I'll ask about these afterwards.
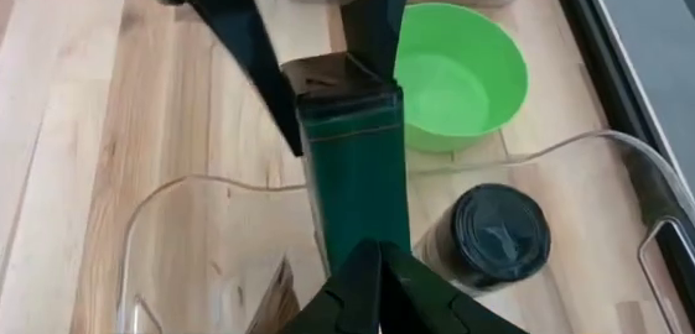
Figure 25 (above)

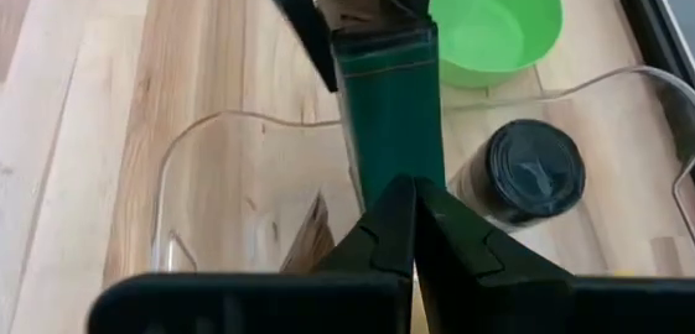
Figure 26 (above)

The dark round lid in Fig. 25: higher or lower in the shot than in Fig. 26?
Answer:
lower
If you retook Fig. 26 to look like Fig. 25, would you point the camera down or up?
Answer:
up
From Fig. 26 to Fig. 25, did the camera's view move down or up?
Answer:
up
